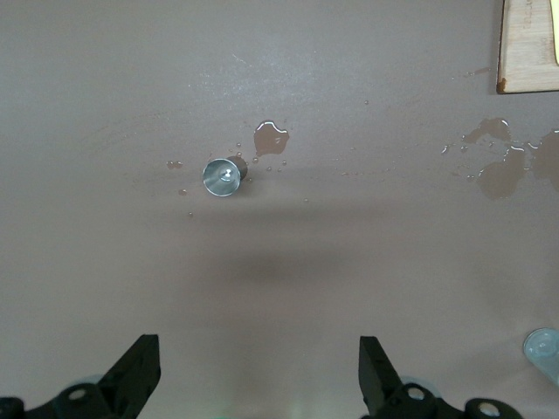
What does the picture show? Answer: A robot gripper is above a grey surface with puddles of liquid, a small shiny round object, part of a wooden board and a clear bluish item at the right edge.
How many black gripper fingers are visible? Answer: Two black gripper fingers are visible.
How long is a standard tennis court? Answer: A standard tennis court is about 23.8 metres (78 feet) long.
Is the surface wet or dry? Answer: Wet in places
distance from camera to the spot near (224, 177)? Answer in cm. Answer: 52.3
